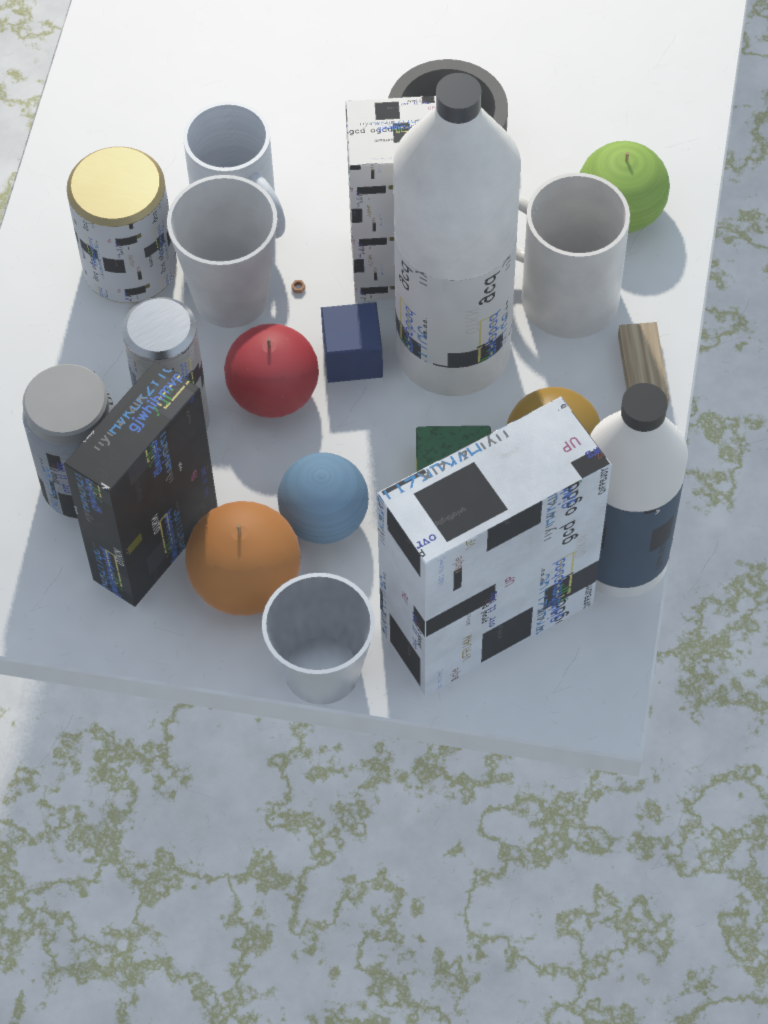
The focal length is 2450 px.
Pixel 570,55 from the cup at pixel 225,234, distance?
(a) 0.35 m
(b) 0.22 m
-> a
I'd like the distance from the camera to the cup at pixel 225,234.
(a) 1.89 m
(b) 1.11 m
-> a
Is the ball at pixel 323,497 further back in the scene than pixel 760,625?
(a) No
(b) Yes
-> a
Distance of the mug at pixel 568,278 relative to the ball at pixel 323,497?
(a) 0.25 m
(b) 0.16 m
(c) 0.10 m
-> a
